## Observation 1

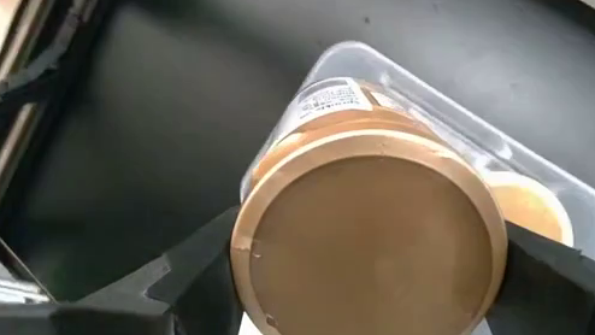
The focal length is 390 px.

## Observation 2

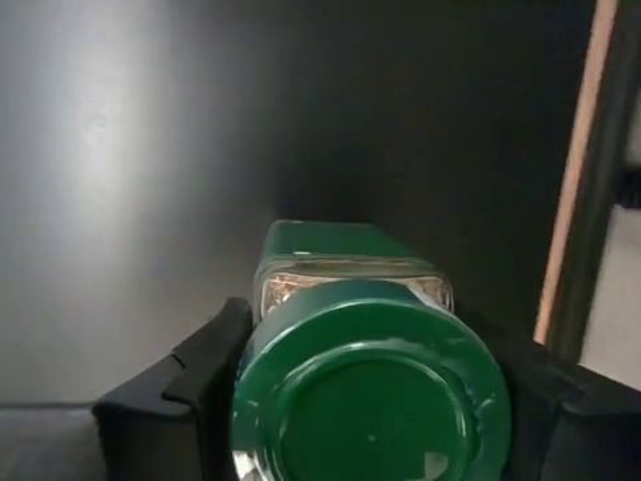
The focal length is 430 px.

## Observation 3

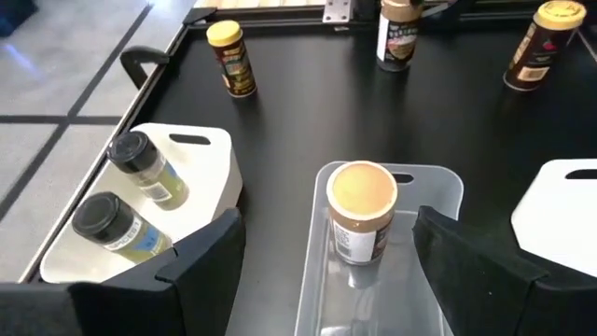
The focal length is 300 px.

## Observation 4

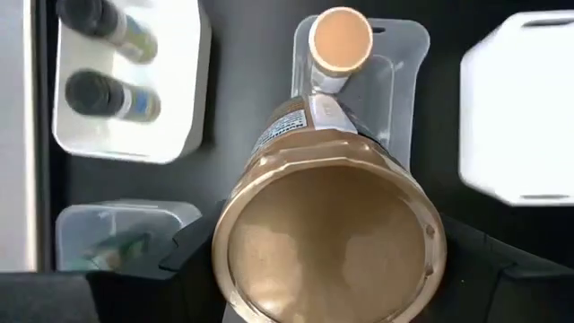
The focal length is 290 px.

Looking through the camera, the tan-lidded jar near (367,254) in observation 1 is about 7.7 centimeters away.
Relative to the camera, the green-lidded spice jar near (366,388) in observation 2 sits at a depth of 6.4 centimeters.
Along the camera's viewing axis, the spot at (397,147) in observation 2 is 18.2 centimeters out.
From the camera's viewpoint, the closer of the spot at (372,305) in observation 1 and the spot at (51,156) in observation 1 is the spot at (372,305) in observation 1.
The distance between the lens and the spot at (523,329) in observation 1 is 7.7 centimeters.
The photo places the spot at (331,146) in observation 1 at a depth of 6.9 centimeters.
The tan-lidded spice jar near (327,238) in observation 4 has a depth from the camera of 8.0 centimeters.
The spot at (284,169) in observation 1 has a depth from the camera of 7.0 centimeters.
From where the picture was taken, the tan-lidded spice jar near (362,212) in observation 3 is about 24.1 centimeters away.
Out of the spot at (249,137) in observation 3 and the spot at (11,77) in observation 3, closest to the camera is the spot at (249,137) in observation 3.
